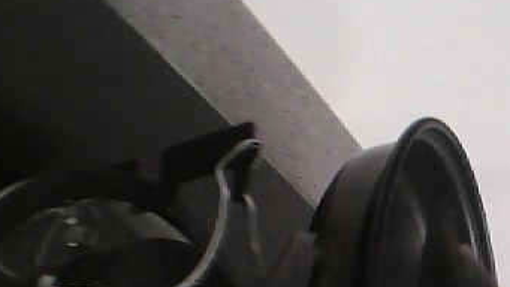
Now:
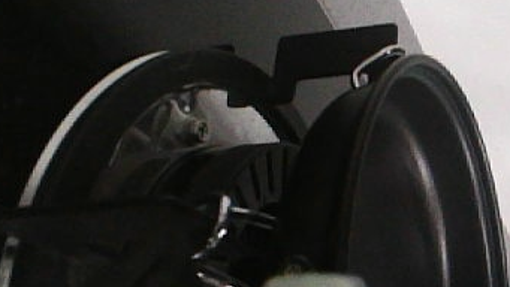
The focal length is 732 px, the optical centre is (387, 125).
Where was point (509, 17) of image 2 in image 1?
[424, 103]
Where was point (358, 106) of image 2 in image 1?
moved
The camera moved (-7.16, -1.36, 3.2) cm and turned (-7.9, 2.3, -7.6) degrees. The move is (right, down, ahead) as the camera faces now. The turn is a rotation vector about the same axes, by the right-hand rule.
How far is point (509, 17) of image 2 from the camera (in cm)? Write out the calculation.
Same point in image 1: (424, 103)
Lens distortion: small
Corrected for the turn = (424, 103) rotated by (7.9, -2.3, 7.6) degrees = (404, 5)
Disparity in x = 404 − 509 = -105 px
Pixels from centre = 404 − 387 = 17 px
Depth = (focal length × move right − pixels from centre × move ahead) ÷ disparity = (732 × (-7.16) − 17 × 3.2) ÷ (-105) = (-5241.12 − 54.4) ÷ (-105) = -5295.52 ÷ (-105) = 50.4 cm
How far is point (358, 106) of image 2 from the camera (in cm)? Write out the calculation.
Same point in image 1: it moved, so can't triangulate
Estimated depth ≈ 19.7 cm
